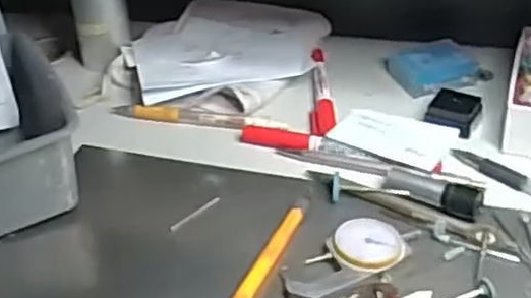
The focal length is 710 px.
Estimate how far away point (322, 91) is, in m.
0.561
